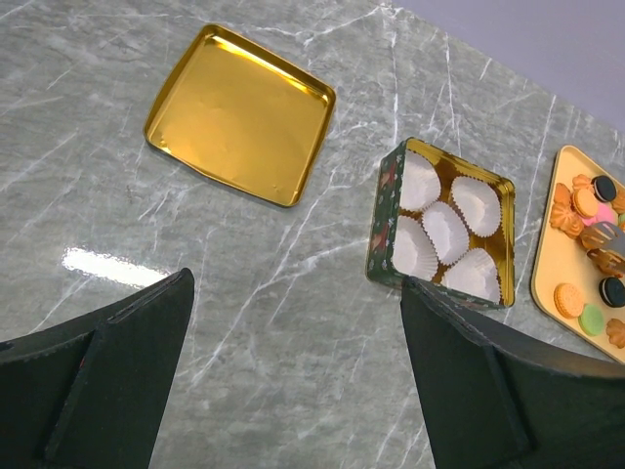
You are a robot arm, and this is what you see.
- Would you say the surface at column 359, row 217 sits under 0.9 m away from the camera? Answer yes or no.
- yes
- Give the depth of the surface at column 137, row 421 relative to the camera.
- Depth: 0.103 m.
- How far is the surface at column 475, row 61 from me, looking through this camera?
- Approximately 0.619 m.
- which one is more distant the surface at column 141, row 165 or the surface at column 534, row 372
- The surface at column 141, row 165, by depth.
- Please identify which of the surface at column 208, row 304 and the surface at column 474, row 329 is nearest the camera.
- The surface at column 474, row 329, I think.
